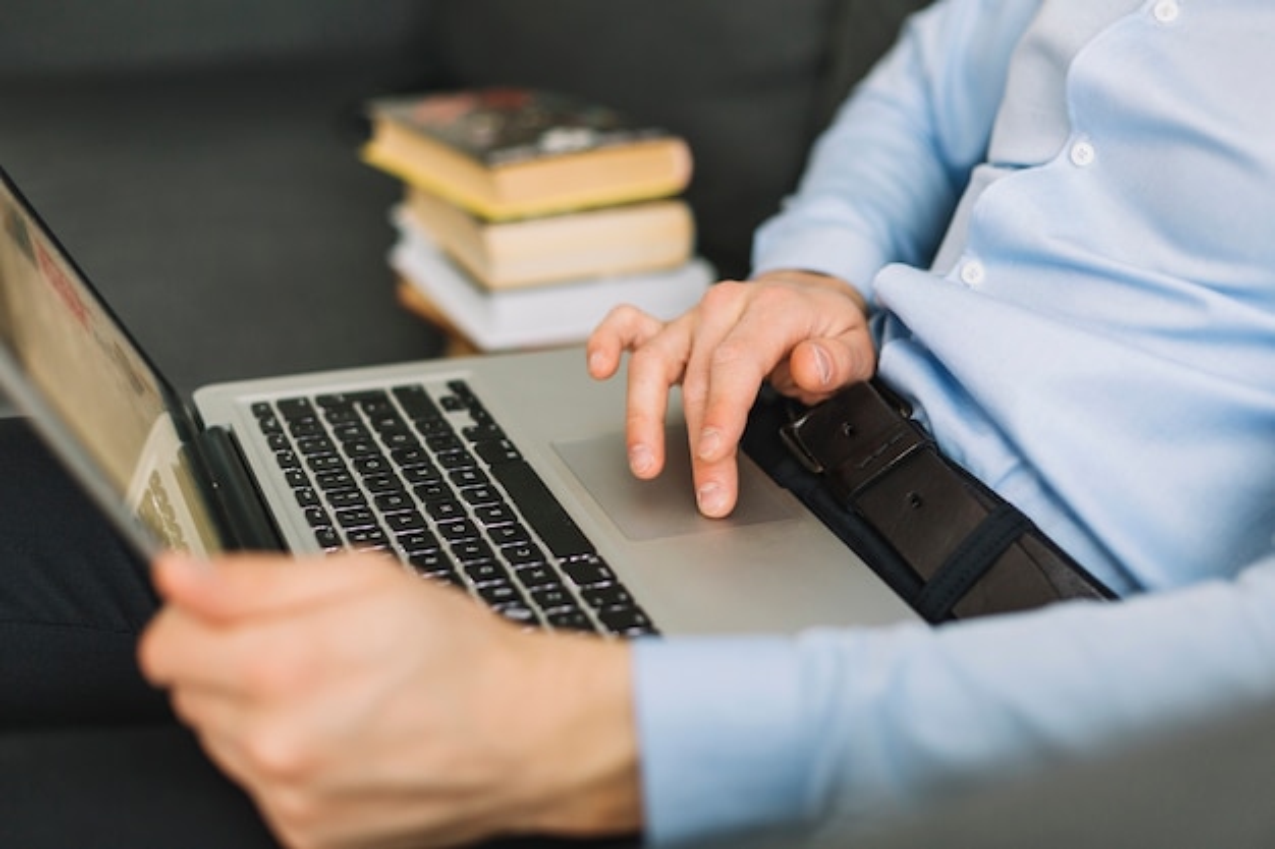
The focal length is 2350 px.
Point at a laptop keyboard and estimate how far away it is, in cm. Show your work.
Pixel: (445, 503)
Endpoints: (261, 402), (652, 626)
Size in the image = √((652 − 261)² + (626 − 402)²) = 451 px
Real size ≈ 19.0 cm
Depth = focal length × real size / size in the image = 2350 × 19.0 / 451 = 99.0 cm
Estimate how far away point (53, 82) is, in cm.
191.0
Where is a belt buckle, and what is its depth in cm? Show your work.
Pixel: (854, 436)
Endpoints: (789, 448), (917, 426)
Size in the image = √((917 − 789)² + (448 − 426)²) = 130 px
Real size ≈ 5.6 cm
Depth = focal length × real size / size in the image = 2350 × 5.6 / 130 = 101.2 cm
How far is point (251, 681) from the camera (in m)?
0.75
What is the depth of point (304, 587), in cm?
75.9
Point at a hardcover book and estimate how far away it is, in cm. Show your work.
Pixel: (522, 153)
Endpoints: (371, 137), (689, 165)
Size in the image = √((689 − 371)² + (165 − 137)²) = 319 px
Real size ≈ 19.5 cm
Depth = focal length × real size / size in the image = 2350 × 19.5 / 319 = 143.7 cm
